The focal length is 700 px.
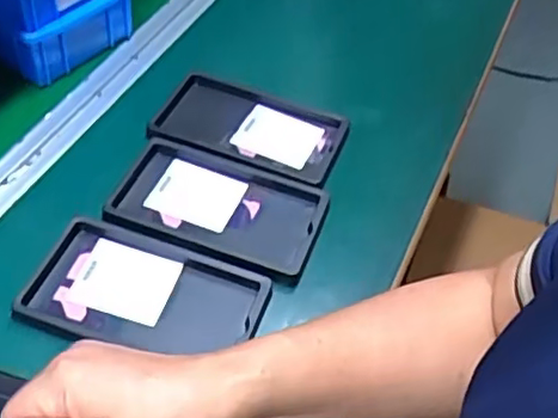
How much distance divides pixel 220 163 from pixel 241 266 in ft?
0.379

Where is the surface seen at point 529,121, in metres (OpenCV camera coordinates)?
(0.626, -0.219, 1.761)

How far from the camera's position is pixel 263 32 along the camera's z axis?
3.295 ft

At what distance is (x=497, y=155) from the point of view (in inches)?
70.17

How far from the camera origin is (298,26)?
1.099 metres

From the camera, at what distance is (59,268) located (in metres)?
0.508

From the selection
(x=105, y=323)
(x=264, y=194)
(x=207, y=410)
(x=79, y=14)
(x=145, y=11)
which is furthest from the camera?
(x=145, y=11)

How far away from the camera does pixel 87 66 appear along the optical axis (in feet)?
2.181

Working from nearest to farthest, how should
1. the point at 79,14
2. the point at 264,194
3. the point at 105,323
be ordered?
the point at 105,323, the point at 264,194, the point at 79,14

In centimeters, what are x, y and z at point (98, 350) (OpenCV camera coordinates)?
(-9.2, 7.2, 35.3)

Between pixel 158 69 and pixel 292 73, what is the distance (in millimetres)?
503

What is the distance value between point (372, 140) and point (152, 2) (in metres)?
0.374

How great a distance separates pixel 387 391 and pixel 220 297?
153 mm

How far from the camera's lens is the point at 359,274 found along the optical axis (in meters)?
0.537

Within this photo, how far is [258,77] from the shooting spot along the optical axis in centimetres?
107.2

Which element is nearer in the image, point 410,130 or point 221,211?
point 221,211

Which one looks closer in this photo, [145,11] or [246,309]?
[246,309]

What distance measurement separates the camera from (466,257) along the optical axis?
111.6cm

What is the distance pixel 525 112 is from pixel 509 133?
61 mm

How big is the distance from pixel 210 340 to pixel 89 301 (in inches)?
3.62

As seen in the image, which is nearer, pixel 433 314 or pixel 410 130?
pixel 433 314

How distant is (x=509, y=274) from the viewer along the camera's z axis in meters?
0.424

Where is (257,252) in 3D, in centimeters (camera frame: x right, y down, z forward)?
(-1.6, 3.2, 52.0)
